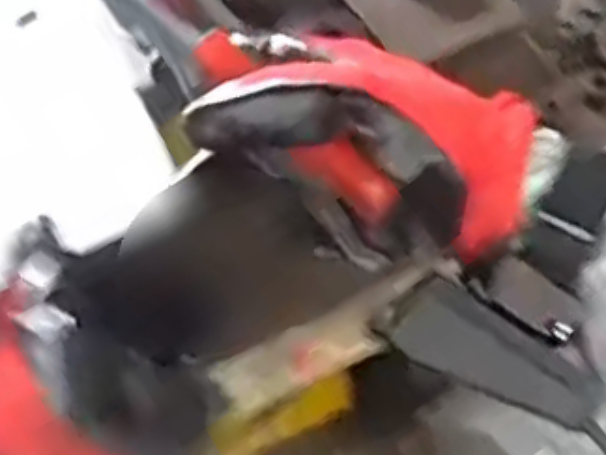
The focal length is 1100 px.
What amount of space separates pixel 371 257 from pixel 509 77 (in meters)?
0.217

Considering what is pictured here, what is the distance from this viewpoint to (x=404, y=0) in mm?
614

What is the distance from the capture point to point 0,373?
0.382m

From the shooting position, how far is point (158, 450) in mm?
382

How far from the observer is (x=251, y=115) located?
1.208 feet

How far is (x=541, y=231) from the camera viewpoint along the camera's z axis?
362mm

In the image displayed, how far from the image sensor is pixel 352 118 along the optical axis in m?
0.360

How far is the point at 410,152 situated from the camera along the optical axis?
1.192ft

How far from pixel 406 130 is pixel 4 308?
15.5cm

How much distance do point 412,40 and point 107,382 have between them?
11.73 inches

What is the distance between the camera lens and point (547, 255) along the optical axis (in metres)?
0.360

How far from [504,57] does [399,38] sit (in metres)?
0.059

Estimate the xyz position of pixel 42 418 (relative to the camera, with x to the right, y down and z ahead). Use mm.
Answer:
(-82, 60, 360)

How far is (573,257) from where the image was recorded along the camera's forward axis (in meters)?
0.357

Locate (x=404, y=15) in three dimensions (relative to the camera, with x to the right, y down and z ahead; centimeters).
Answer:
(5.8, -11.9, 60.9)

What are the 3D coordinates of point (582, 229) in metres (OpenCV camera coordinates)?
(0.093, 0.001, 0.360)
